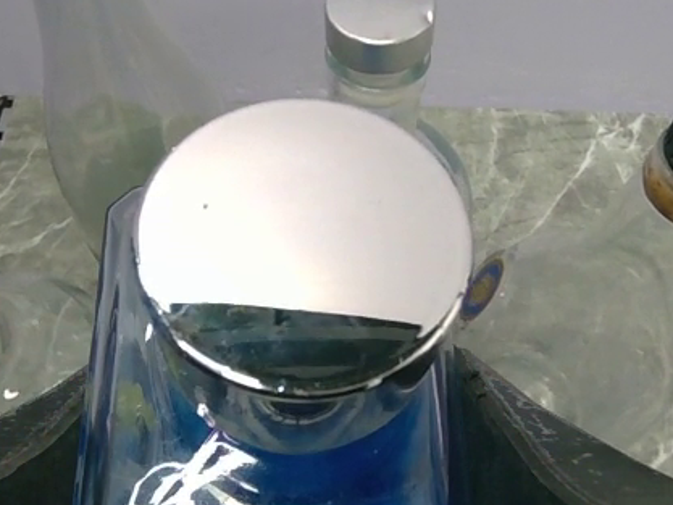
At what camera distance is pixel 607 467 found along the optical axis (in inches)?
3.26

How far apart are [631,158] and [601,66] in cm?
6.6

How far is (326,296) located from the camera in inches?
3.14

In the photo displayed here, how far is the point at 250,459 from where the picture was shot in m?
0.10

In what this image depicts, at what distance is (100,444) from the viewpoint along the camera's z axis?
10.0cm

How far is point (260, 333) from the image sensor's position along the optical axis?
0.254ft

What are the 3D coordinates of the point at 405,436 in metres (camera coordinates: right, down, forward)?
(0.011, 0.028, 0.105)

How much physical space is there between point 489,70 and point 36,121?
318 mm

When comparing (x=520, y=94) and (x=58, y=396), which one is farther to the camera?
(x=520, y=94)

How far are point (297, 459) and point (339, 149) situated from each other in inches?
1.73

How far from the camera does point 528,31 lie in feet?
1.48

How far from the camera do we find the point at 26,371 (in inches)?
9.17

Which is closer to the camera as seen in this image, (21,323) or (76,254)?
(21,323)

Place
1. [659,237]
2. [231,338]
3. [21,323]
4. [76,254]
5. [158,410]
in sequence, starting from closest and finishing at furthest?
[231,338] → [158,410] → [659,237] → [21,323] → [76,254]

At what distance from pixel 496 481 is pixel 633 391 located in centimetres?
17.6

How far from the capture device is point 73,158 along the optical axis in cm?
26.5

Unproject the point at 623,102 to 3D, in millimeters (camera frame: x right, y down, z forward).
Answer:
(203, -106, 496)

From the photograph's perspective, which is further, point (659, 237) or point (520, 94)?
point (520, 94)

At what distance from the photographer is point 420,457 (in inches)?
4.09

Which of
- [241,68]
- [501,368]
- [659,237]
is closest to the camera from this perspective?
[659,237]

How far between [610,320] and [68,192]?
0.21 m

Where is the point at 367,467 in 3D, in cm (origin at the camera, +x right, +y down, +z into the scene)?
(0.5, 3.1, 10.1)

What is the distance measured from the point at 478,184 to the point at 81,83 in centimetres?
29.1
